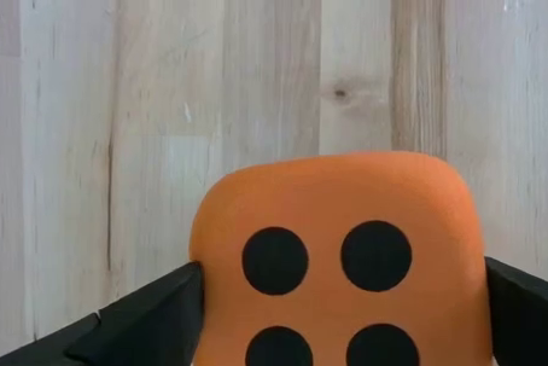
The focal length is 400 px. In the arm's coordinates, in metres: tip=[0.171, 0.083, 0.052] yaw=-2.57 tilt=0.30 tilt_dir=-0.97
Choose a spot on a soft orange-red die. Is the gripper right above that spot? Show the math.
Soft orange-red die: pixel (342, 320)
Where the gripper would land: (348, 282)
Error right in the picture ≈ -0.002 m
Error up in the picture ≈ -0.006 m
Picture right, in the arm's axes = (cos(yaw), sin(yaw)) = (cos(-2.57), sin(-2.57)) = (-0.841, -0.541)
Picture up, in the arm's axes = (-sin(yaw), cos(yaw)) = (0.541, -0.841)
Move = error right · picture right + error up · picture up = -0.002 · (-0.841, -0.541) + (-0.006) · (0.541, -0.841) = (-0.002, 0.006) m
Target = tip + move = (0.171, 0.083) + (-0.002, 0.006) = (0.169, 0.089) m
Distance to move = √((-0.002)² + 0.006²) = 0.006 m
Lined up (within 0.02 m)? 0.006 < 0.02, so yes
